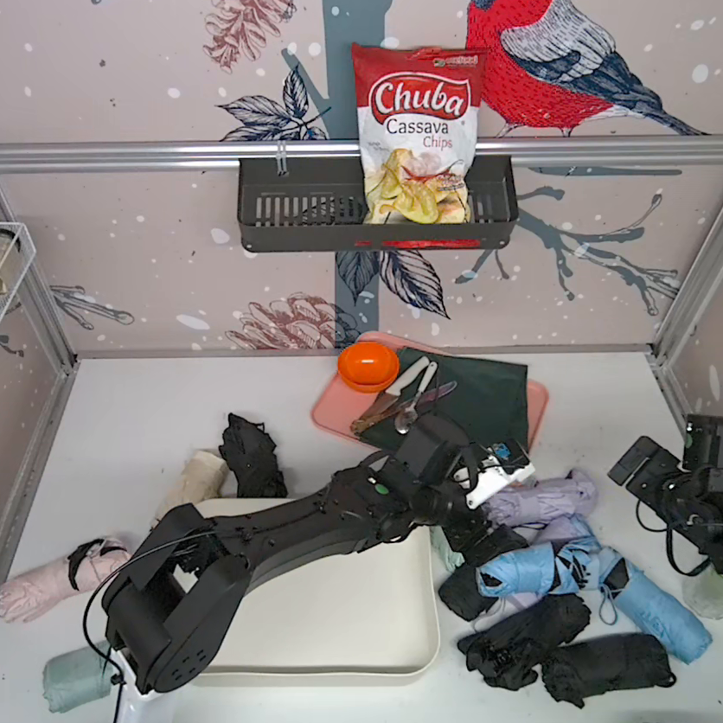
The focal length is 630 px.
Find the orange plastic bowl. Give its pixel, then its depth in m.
(363, 366), 1.152 m
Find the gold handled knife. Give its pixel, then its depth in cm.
(390, 395), 115.6 cm
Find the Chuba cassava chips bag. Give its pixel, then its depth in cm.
(417, 106), 82.7 cm
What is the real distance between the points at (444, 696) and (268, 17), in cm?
93.1
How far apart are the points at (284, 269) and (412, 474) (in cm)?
59.3
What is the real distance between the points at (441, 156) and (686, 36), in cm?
37.2
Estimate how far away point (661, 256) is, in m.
1.15
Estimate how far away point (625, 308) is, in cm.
123.2
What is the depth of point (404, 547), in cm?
95.5
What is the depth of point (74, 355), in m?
1.26
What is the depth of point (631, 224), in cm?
110.5
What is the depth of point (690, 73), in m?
0.89
